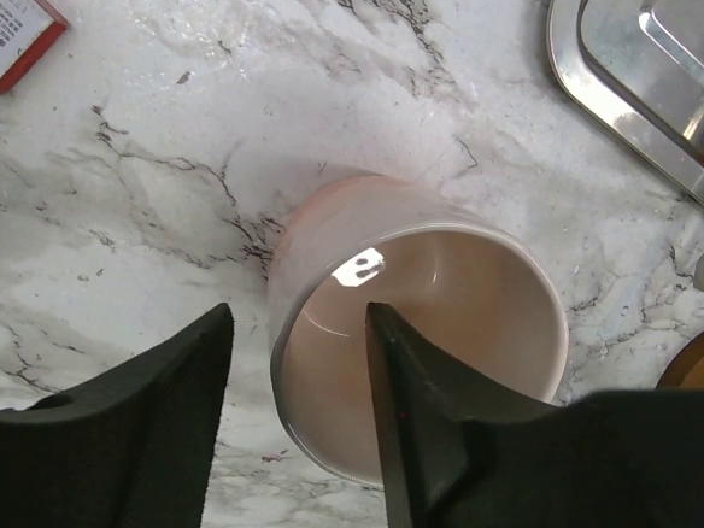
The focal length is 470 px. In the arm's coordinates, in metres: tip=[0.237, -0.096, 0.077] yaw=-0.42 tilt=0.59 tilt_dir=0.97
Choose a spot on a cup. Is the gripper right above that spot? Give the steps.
Cup: at (485, 321)
Spot straight below the gripper: (287, 253)
Offset right in the image ≈ 0.071 m
Offset up in the image ≈ -0.014 m
Image right, in the arm's axes = (cos(yaw), sin(yaw)) = (cos(-0.42), sin(-0.42)) = (0.913, -0.408)
Image up, in the arm's axes = (-sin(yaw), cos(yaw)) = (0.408, 0.913)
Move = offset right × image right + offset up × image up = 0.071 × (0.913, -0.408) + (-0.014) × (0.408, 0.913) = (0.059, -0.042) m
Goal = tip + move = (0.237, -0.096) + (0.059, -0.042) = (0.296, -0.138) m
Length of the move = √(0.059² + (-0.042)²) = 0.072 m
Lined up (within 0.02 m)? 0.072 ≥ 0.02, so no
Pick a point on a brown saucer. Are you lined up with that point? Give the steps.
Brown saucer: at (684, 374)
Spot straight below the gripper: (287, 253)
Offset right in the image ≈ 0.219 m
Offset up in the image ≈ -0.079 m
Image right, in the arm's axes = (cos(yaw), sin(yaw)) = (cos(-0.42), sin(-0.42)) = (0.913, -0.408)
Image up, in the arm's axes = (-sin(yaw), cos(yaw)) = (0.408, 0.913)
Move = offset right × image right + offset up × image up = 0.219 × (0.913, -0.408) + (-0.079) × (0.408, 0.913) = (0.168, -0.161) m
Goal = tip + move = (0.237, -0.096) + (0.168, -0.161) = (0.405, -0.257) m
Length of the move = √(0.168² + (-0.161)²) = 0.233 m
Lined up (within 0.02 m)? 0.233 ≥ 0.02, so no
